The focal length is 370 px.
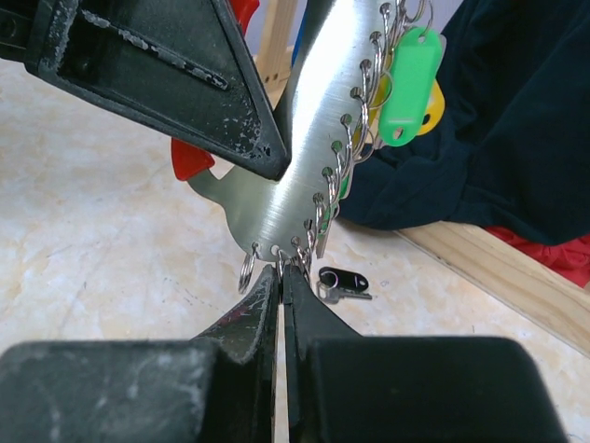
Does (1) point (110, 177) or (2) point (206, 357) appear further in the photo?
(1) point (110, 177)

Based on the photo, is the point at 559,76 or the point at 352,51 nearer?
the point at 352,51

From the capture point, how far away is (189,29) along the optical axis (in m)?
0.119

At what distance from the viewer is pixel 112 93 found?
12.2 centimetres

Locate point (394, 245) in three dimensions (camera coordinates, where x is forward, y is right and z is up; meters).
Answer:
(0.394, 0.107, -0.026)

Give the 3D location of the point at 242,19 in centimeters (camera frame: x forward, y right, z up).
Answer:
(15.3, -2.2, 8.5)

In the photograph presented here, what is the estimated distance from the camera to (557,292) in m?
0.335

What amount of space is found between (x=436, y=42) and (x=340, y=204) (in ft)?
0.836

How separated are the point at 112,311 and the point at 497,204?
0.362m

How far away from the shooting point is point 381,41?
0.127 meters

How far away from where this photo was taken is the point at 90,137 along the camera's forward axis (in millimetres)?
399

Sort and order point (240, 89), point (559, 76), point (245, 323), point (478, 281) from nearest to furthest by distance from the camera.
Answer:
point (245, 323)
point (240, 89)
point (559, 76)
point (478, 281)

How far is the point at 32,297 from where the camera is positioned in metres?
0.260

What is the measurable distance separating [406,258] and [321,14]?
29.8 centimetres

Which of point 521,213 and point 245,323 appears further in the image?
point 521,213

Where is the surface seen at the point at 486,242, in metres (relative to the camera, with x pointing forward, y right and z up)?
(0.354, 0.186, -0.021)

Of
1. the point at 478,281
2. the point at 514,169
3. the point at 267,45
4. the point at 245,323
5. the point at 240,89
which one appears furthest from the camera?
the point at 267,45

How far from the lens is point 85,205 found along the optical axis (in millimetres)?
331

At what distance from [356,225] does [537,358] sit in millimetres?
210

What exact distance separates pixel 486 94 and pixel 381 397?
0.447 m

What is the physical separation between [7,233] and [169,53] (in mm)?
267

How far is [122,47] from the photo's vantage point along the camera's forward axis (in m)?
0.118

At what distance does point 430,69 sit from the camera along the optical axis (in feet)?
0.455
